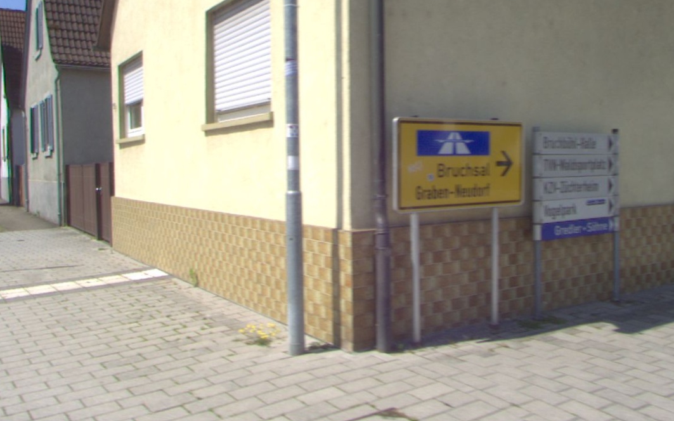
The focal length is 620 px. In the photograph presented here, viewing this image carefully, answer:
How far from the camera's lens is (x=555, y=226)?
19.2 feet

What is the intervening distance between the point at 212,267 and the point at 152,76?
11.2ft

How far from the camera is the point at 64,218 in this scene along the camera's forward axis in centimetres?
1646

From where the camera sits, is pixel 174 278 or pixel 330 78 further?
pixel 174 278

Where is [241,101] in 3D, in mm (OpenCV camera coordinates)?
(-1037, -1147, 6736)

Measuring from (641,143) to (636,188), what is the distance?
48 centimetres

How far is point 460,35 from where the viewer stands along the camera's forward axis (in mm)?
5247

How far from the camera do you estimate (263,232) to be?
6103 mm

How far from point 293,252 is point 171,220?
13.9 ft

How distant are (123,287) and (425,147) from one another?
4.70 meters

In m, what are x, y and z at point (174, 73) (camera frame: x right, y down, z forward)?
(-2.17, -1.76, 8.28)

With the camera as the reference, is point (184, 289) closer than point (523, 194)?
No

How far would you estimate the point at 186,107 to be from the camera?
7888 millimetres

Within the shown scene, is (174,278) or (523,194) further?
(174,278)

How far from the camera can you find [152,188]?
9.40m

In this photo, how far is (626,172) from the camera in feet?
21.9

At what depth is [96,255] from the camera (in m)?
10.8

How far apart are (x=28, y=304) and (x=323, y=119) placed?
4197 millimetres

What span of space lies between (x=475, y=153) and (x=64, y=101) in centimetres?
1411

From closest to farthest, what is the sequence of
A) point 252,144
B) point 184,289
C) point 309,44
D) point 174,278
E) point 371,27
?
1. point 371,27
2. point 309,44
3. point 252,144
4. point 184,289
5. point 174,278

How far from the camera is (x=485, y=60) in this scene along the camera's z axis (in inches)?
212

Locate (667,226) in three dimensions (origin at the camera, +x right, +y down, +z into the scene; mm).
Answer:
(3744, 169, 7034)

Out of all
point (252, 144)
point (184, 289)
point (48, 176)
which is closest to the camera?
point (252, 144)
